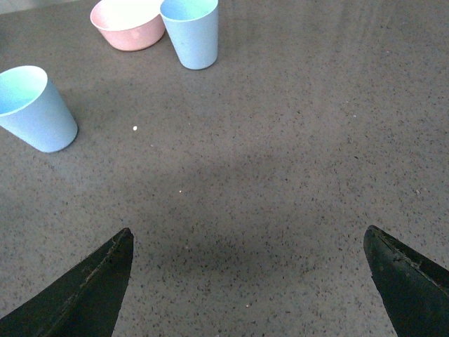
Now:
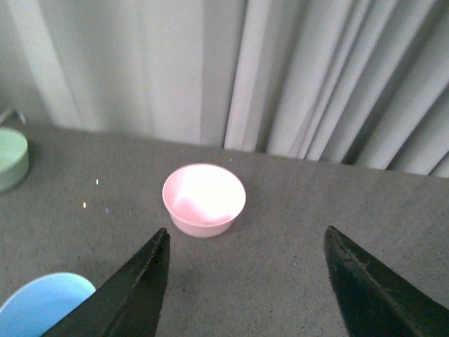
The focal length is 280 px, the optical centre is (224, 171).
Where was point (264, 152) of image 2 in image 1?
out of view
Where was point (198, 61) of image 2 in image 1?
out of view
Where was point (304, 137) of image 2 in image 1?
out of view
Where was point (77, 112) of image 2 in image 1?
out of view
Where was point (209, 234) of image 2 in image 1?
[144, 41]
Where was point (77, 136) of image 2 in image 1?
[11, 16]
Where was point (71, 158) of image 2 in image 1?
[12, 32]
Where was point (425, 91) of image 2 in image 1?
out of view
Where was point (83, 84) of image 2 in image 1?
out of view
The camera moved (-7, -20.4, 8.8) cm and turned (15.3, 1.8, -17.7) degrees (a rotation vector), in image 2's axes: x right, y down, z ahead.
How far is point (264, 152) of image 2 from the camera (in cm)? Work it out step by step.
In image 1: out of view, so can't triangulate
Depth by eye ~ 58.7 cm
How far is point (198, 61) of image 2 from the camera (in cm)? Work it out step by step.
In image 1: out of view, so can't triangulate
Depth by eye ~ 43.9 cm
